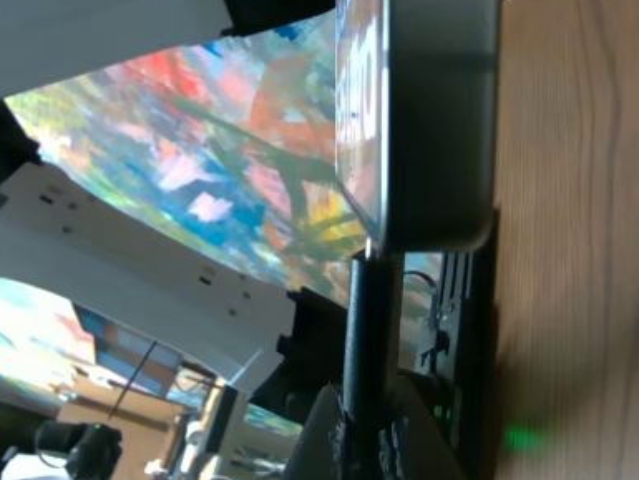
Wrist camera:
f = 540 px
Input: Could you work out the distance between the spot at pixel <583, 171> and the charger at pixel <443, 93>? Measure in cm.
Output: 39.3 centimetres
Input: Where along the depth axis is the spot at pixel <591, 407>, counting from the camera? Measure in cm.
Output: 30.0 centimetres
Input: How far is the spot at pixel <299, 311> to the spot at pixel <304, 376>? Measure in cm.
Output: 4.4 centimetres
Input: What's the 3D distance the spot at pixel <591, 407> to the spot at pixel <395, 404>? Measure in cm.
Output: 27.1 centimetres
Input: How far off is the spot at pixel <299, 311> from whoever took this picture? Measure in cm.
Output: 37.8 centimetres
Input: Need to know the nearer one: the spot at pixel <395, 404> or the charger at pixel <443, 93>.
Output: the charger at pixel <443, 93>
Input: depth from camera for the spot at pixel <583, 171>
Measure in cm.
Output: 38.8 centimetres
